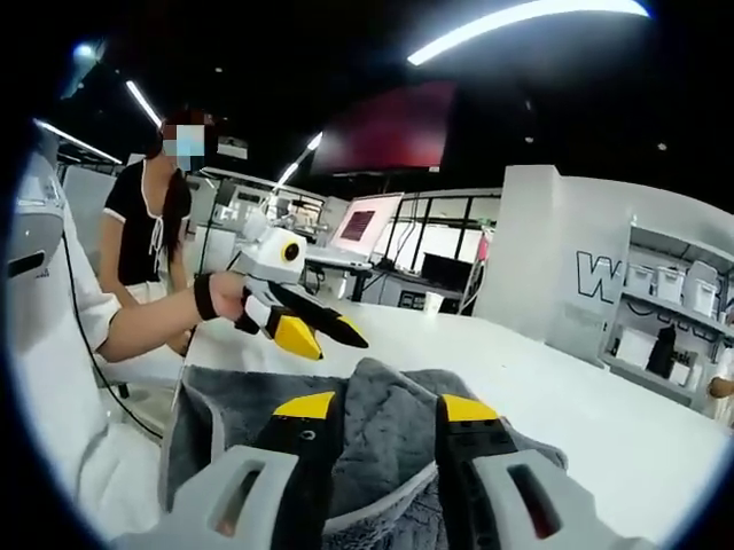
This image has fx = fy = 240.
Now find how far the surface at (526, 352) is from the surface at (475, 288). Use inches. 85.0 in
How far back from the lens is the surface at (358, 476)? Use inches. 4.2 in
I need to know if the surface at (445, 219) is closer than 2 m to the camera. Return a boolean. false
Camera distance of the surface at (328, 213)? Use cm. 578.6 cm
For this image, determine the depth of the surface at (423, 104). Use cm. 58.3 cm
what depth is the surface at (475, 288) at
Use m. 2.736 m
